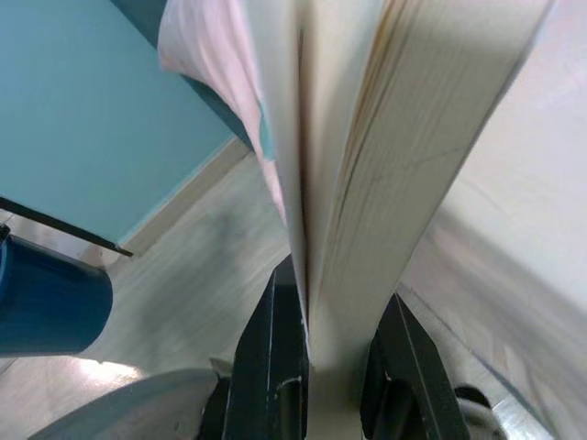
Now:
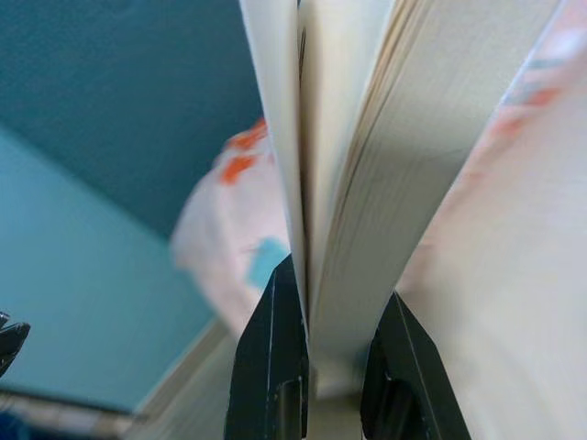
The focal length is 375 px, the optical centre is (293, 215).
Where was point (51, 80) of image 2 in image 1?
out of view
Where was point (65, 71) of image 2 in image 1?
out of view
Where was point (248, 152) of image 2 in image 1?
out of view
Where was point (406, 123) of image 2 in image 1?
moved
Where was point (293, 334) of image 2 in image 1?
on the gripper
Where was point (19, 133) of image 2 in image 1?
out of view
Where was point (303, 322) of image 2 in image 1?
on the gripper
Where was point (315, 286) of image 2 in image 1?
on the gripper
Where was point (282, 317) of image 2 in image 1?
on the gripper
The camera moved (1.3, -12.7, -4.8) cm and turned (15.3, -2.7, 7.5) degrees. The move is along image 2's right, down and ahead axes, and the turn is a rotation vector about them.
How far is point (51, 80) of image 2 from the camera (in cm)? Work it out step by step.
Same point in image 1: out of view, so can't triangulate
Estimated depth ≈ 50.5 cm
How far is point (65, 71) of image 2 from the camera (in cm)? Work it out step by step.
Same point in image 1: out of view, so can't triangulate
Estimated depth ≈ 51.0 cm
